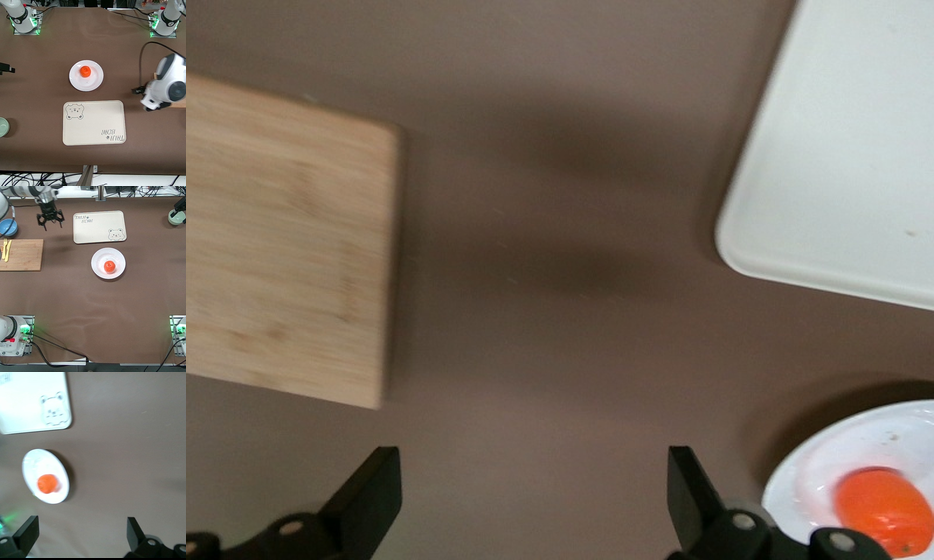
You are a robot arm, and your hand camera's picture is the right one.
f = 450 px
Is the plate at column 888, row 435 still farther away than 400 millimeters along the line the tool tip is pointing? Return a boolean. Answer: False
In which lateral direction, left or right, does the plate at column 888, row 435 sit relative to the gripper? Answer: Right.
